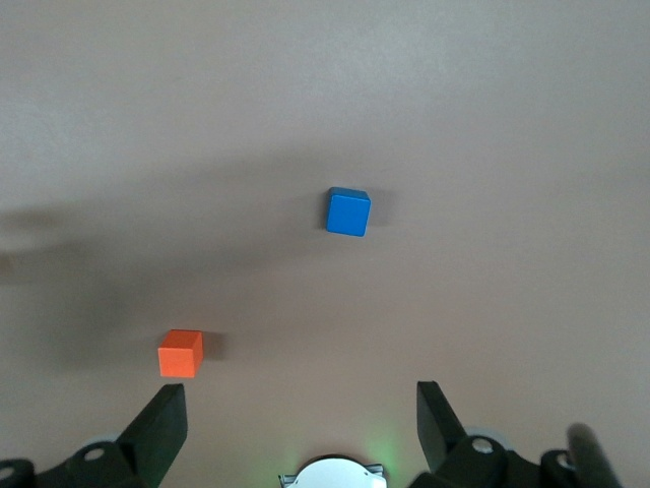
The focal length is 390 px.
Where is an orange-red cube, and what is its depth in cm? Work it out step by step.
Location: (181, 348)
Opposite edges: (180, 330), (180, 376)
Size in pixels = 376 - 330 = 46 px
Physical size ≈ 6.7 cm
Distance from the camera = focal length * physical size / size in pixels = 390 * 6.7 / 46 = 56.8 cm
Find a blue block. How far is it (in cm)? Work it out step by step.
Location: (348, 214)
Opposite edges: (329, 209), (369, 215)
Size in pixels = sqrt((369 - 329)^2 + (215 - 209)^2) = 40 px
Physical size ≈ 5.1 cm
Distance from the camera = focal length * physical size / size in pixels = 390 * 5.1 / 40 = 49.7 cm
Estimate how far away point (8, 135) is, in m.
0.506
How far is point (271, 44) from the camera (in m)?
0.473
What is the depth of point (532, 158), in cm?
52.1
